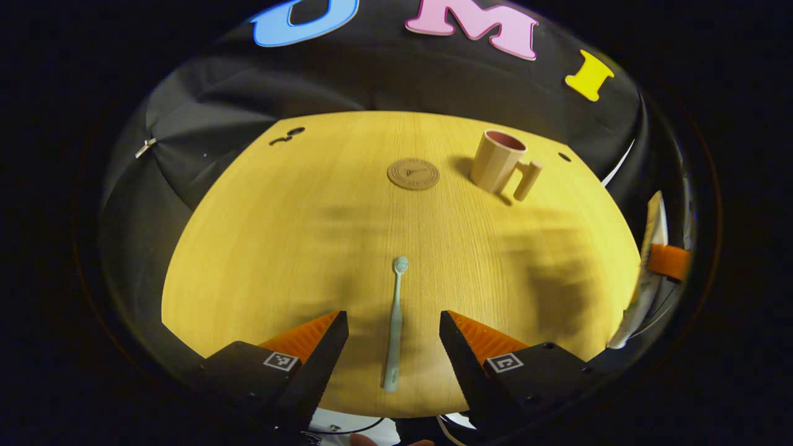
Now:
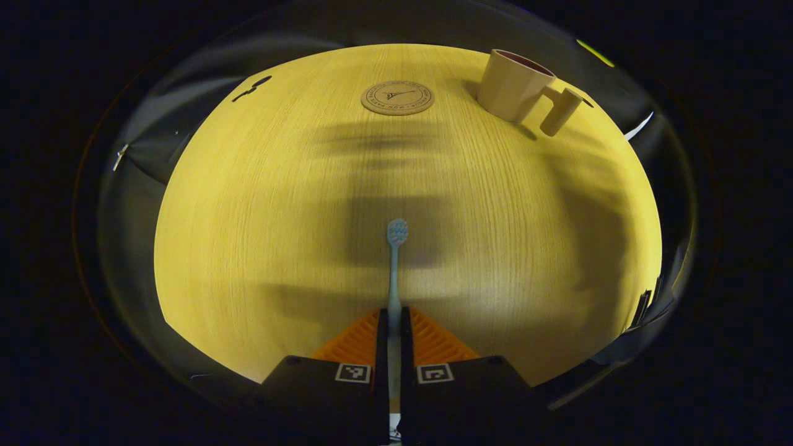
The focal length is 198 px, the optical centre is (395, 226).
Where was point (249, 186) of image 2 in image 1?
[297, 226]
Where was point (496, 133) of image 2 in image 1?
[482, 203]
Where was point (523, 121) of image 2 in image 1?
[501, 191]
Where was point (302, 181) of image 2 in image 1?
[346, 230]
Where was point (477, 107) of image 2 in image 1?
[469, 182]
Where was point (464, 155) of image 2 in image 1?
[458, 220]
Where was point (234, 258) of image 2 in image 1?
[279, 279]
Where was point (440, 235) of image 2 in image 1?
[442, 272]
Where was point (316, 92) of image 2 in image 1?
[350, 159]
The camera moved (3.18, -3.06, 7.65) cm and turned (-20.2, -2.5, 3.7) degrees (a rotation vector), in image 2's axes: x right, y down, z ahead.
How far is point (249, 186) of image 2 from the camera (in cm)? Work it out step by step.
Same point in image 1: (297, 226)
Lens distortion: too large to triangulate
Depth ≈ 17.2 cm
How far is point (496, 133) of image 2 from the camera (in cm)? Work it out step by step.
Same point in image 1: (482, 203)
Lens distortion: too large to triangulate
Depth ≈ 18.0 cm
